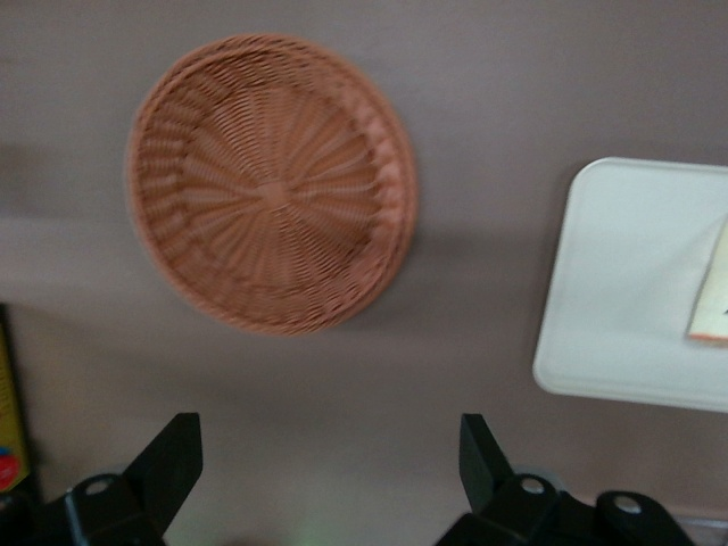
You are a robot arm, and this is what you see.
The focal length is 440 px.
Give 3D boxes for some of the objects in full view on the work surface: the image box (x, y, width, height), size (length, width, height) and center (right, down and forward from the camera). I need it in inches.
- brown wicker basket: [127, 35, 289, 299], [11.1, 11.0, 2.3], [-3.6, -3.2, 18.2] in

